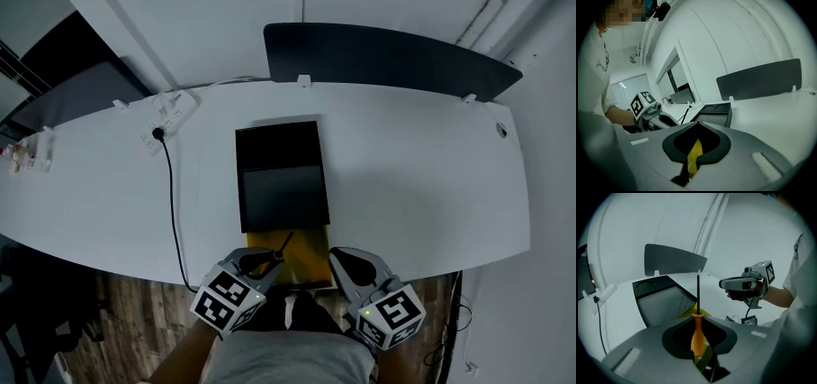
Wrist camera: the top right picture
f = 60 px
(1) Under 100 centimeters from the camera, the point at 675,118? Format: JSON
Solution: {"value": true}
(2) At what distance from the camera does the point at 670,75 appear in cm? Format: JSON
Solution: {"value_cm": 144}
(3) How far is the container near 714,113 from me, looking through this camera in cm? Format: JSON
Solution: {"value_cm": 32}
